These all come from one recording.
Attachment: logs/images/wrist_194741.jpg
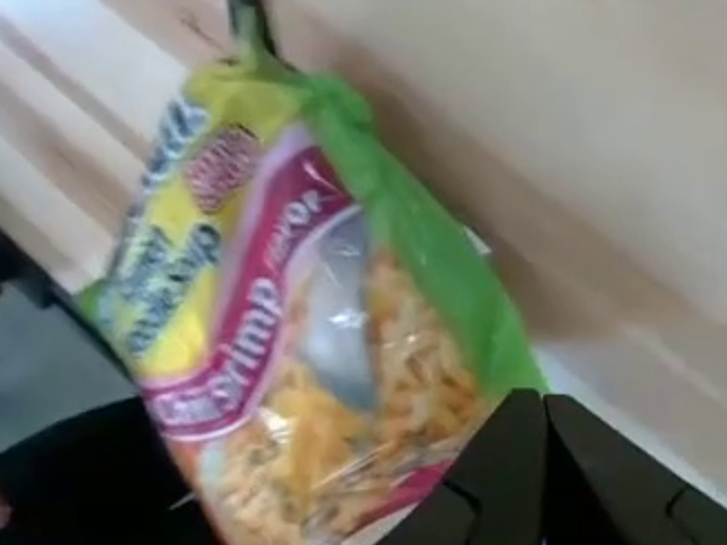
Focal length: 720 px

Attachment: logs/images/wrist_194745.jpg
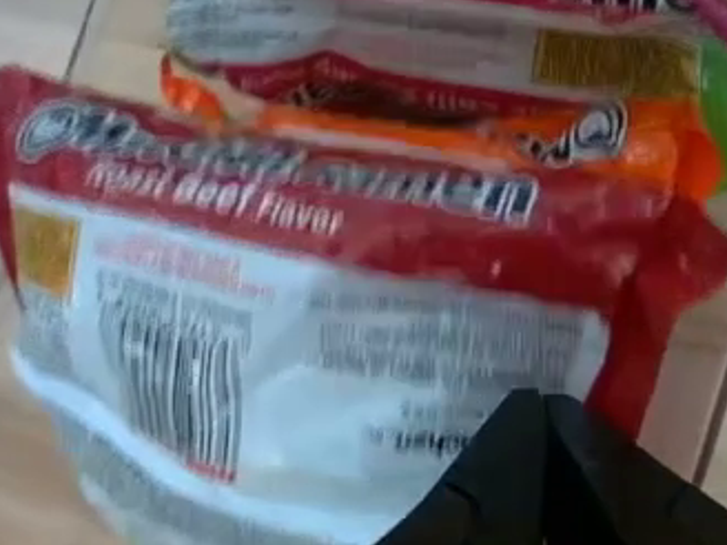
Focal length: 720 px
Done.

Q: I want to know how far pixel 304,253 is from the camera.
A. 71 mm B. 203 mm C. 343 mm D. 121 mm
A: D. 121 mm
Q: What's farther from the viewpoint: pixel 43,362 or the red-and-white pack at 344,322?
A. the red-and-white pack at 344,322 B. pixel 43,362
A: B. pixel 43,362
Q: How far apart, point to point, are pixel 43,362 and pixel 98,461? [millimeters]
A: 22 mm
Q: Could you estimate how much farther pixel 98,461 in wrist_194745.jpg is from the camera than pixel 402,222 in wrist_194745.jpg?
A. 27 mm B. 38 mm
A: A. 27 mm
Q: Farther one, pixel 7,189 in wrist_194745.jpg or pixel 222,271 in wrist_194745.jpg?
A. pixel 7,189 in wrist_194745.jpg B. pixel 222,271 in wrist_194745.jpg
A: A. pixel 7,189 in wrist_194745.jpg
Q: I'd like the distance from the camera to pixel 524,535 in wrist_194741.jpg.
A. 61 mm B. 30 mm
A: A. 61 mm
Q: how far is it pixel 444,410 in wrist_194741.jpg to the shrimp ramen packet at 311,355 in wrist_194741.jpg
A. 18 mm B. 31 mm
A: B. 31 mm
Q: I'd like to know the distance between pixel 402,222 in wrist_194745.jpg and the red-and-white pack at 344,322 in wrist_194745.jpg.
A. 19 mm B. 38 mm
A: A. 19 mm
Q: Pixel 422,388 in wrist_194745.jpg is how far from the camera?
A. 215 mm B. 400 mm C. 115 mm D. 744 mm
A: C. 115 mm
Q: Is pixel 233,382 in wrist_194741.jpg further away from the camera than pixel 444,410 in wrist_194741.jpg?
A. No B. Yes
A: B. Yes
